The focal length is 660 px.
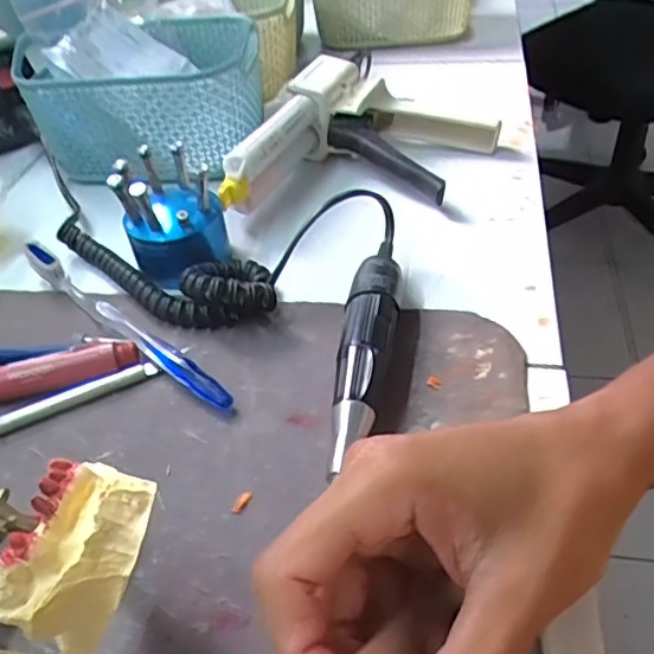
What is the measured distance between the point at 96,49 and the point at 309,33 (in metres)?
0.273

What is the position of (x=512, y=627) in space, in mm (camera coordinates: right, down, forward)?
(50, 81, 179)

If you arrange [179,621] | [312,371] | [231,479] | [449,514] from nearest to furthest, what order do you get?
[449,514], [179,621], [231,479], [312,371]

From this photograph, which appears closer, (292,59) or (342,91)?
(342,91)

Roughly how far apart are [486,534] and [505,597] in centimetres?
1.7

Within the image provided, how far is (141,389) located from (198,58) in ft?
1.036

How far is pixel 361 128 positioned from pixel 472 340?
0.649ft

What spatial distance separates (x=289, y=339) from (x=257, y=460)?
3.10 inches

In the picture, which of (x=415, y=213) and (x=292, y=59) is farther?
(x=292, y=59)

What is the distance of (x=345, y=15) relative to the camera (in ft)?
2.148

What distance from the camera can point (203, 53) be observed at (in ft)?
1.741

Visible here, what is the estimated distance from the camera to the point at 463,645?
0.178 metres

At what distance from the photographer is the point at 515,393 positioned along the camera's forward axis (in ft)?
1.028

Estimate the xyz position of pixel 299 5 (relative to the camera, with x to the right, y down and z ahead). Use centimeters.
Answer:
(-2.9, -33.1, 68.0)

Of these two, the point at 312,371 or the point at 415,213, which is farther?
the point at 415,213

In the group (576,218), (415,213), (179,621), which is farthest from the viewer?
(576,218)

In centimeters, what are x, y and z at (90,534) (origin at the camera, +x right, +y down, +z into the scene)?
(-6.8, 6.0, 19.1)

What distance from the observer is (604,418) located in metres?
0.225

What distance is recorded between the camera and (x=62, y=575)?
18.7 cm

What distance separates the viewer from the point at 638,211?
1.615 metres

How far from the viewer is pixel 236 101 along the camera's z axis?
45.8 cm

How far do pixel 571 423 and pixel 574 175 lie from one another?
157.3cm

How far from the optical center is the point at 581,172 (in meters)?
1.621
